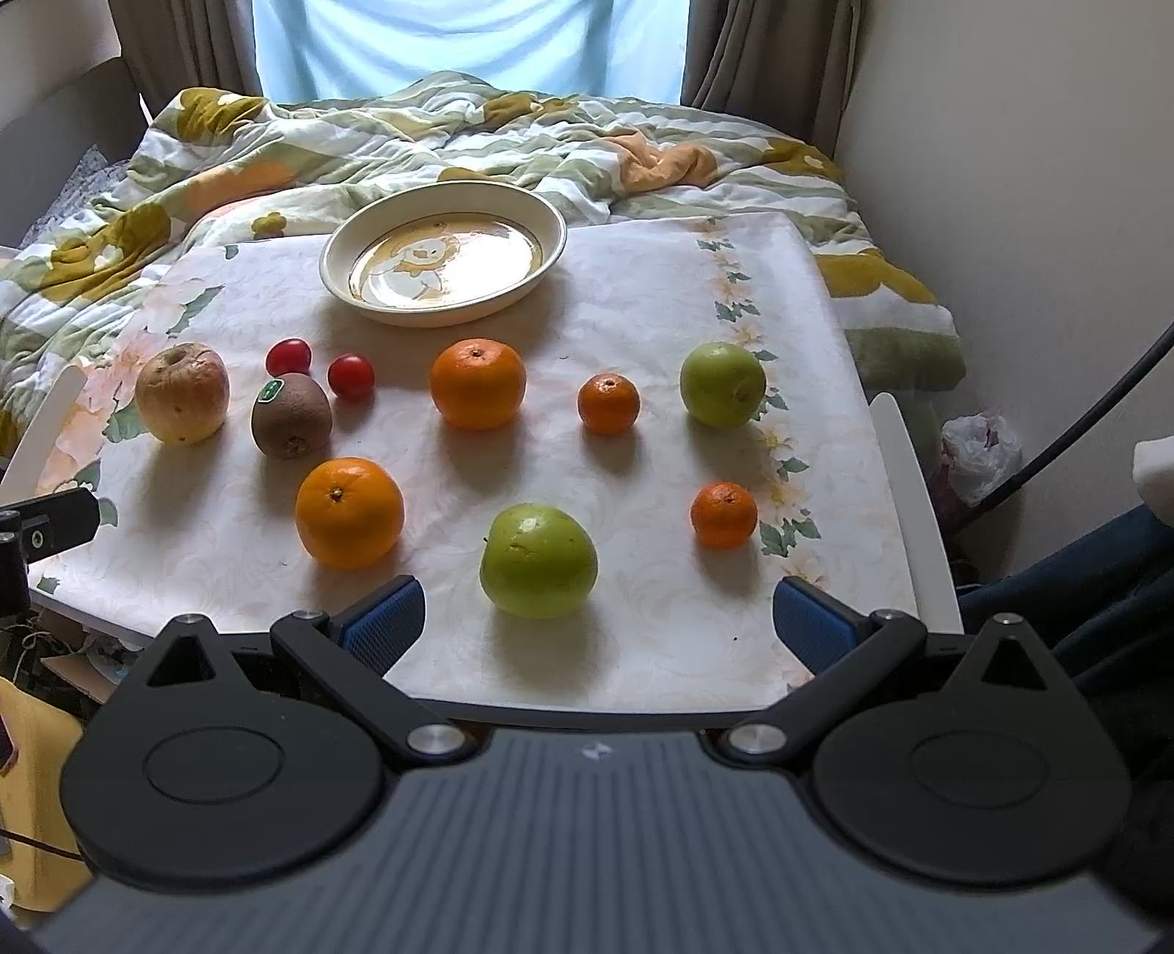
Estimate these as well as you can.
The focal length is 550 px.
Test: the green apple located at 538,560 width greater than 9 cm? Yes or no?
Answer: No.
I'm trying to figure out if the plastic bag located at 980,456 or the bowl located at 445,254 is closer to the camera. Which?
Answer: The bowl.
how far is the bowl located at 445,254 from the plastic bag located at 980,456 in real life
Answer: 77.0 cm.
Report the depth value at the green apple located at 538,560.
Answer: 22.9 cm.
